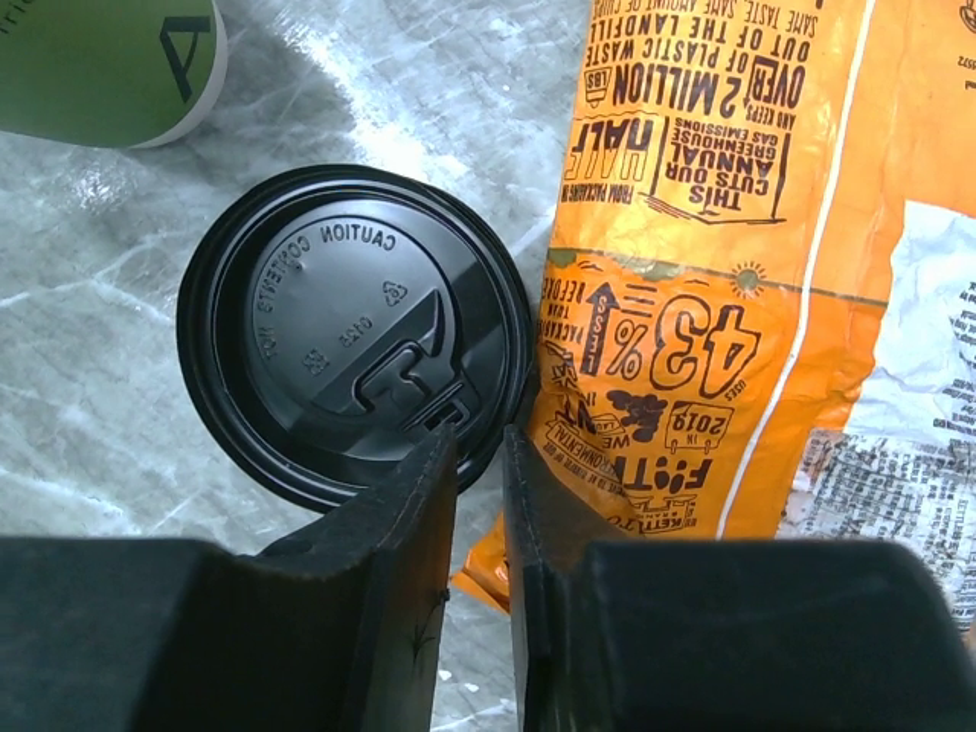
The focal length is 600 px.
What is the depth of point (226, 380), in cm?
16.5
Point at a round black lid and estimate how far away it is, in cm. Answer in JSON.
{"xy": [354, 319], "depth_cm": 16.3}
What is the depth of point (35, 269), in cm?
19.3
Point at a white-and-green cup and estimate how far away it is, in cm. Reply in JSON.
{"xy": [96, 72], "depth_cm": 13.0}
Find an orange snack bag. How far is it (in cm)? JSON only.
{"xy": [757, 319], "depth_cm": 15.3}
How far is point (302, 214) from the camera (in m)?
0.157
